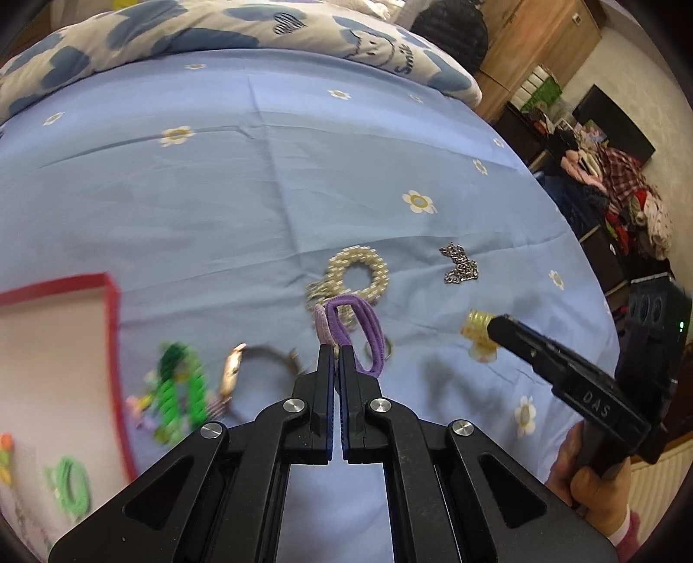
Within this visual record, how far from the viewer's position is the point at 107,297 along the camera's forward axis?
13.7 centimetres

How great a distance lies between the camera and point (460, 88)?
29.88 inches

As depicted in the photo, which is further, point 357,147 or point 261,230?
point 357,147

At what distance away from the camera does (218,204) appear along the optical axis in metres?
0.231

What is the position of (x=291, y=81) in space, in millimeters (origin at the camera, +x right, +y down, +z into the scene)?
(-87, -412, 420)

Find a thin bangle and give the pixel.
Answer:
(260, 359)

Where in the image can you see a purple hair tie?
(359, 333)

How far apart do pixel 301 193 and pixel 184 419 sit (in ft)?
0.769

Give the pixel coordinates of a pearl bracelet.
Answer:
[357,273]

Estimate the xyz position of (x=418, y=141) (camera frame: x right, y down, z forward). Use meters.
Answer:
(0.159, -0.273, 0.439)

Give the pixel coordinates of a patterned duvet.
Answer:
(216, 26)

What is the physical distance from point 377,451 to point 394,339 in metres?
0.163

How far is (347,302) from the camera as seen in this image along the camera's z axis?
0.143m

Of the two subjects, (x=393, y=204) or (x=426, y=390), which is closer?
(x=426, y=390)

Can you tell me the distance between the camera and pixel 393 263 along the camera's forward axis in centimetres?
26.5

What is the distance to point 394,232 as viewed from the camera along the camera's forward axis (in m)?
0.287

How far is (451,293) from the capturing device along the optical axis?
0.274 meters

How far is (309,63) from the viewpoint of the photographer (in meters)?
0.498

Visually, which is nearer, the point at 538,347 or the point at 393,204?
the point at 538,347

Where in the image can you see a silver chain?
(459, 269)

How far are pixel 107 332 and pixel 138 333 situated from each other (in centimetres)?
3.0

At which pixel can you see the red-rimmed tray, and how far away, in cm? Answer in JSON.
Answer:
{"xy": [114, 346], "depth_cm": 13.4}

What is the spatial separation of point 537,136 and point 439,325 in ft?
6.389
